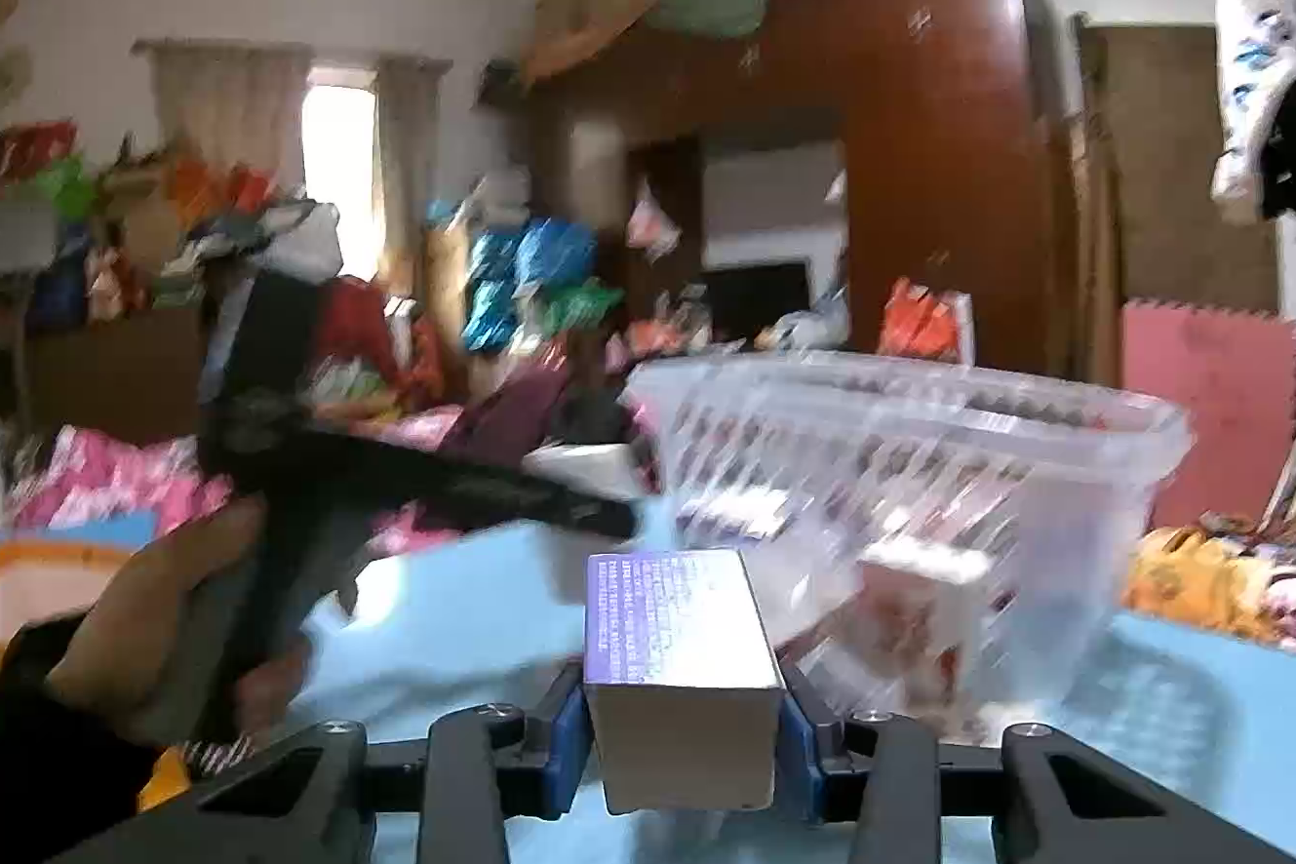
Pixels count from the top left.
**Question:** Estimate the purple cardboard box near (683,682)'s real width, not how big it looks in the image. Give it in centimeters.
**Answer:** roughly 3.4 centimeters

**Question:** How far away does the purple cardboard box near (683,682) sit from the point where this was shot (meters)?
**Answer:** It's about 0.123 meters away.

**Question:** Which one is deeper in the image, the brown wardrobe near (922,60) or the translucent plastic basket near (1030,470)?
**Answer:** the brown wardrobe

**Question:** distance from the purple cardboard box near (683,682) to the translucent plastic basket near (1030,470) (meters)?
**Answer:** That's roughly 0.184 meters.

